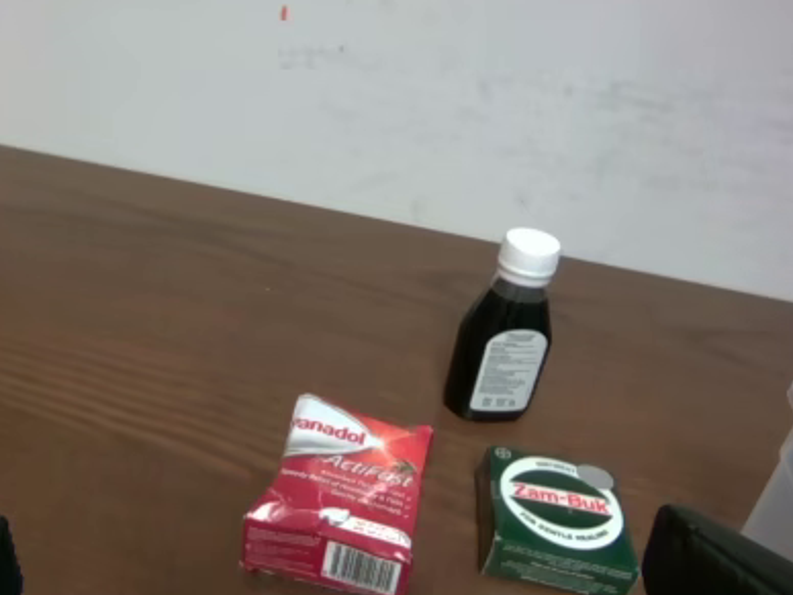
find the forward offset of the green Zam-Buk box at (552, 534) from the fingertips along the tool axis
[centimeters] 14.3 centimeters forward.
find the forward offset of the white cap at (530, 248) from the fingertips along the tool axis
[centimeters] 24.4 centimeters forward.
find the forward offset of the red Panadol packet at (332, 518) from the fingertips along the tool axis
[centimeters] 13.2 centimeters forward.
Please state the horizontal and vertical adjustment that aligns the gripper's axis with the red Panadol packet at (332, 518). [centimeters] It's 0.7 centimeters to the right and 12.2 centimeters down.
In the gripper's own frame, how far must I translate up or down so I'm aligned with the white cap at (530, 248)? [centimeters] The up/down offset of the white cap at (530, 248) from the tool axis, in the tool frame, is 4.8 centimeters down.
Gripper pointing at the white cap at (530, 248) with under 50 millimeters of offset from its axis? no
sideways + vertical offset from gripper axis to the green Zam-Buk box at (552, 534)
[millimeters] To center the green Zam-Buk box at (552, 534) on the tool axis, the gripper moves 102 millimeters to the right and 141 millimeters down.
